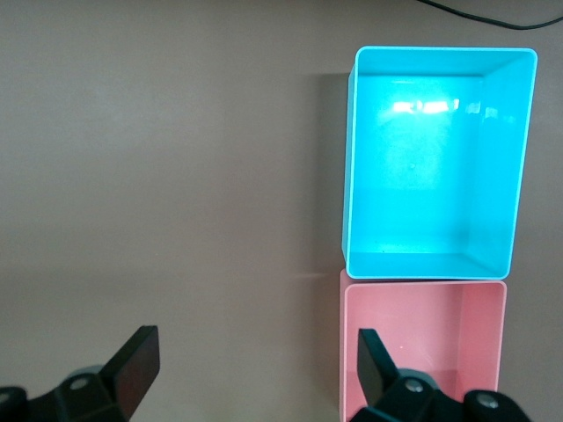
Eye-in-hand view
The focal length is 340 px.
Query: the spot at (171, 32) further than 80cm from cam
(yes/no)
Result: No.
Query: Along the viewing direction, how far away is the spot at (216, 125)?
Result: 56.0cm.
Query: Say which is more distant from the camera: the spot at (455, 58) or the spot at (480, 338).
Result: The spot at (480, 338).
